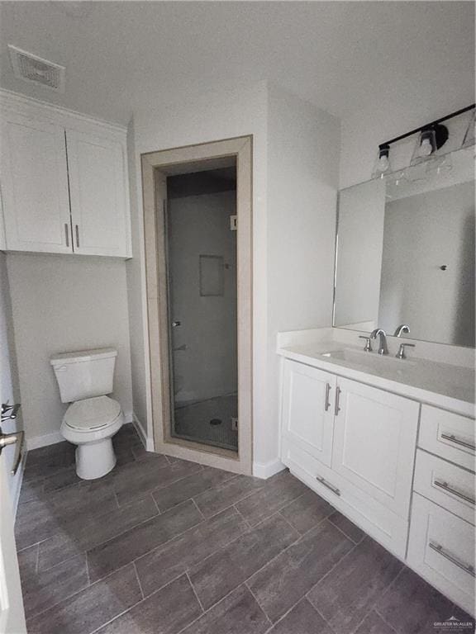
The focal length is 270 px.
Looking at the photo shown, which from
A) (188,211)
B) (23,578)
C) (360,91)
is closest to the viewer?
(23,578)

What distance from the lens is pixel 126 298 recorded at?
236cm

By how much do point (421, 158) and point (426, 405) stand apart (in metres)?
1.32

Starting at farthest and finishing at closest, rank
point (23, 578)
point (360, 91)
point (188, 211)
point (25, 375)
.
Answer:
point (188, 211), point (25, 375), point (360, 91), point (23, 578)

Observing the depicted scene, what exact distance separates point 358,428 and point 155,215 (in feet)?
5.81

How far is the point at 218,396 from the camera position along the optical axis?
307 centimetres

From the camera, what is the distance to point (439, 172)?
148 cm

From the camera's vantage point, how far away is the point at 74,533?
1.41 m

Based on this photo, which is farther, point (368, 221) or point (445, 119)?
point (368, 221)

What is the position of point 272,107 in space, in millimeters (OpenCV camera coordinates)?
(196, -1196, 1543)

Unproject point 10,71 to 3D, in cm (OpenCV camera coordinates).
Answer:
(-120, -130, 143)

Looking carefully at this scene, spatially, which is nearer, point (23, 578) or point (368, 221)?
point (23, 578)

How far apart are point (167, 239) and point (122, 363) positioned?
1.18 metres

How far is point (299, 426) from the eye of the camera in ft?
5.50

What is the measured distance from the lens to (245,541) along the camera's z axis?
136cm

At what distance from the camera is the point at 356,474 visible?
1.36 m

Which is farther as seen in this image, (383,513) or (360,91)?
(360,91)

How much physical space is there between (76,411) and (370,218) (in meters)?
2.40

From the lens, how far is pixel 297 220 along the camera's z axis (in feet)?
5.72

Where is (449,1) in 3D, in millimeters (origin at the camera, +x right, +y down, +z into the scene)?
(854, -1273, 1088)

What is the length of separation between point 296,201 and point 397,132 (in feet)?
2.31

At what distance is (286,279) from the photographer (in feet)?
5.68

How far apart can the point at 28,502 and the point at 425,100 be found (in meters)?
3.23
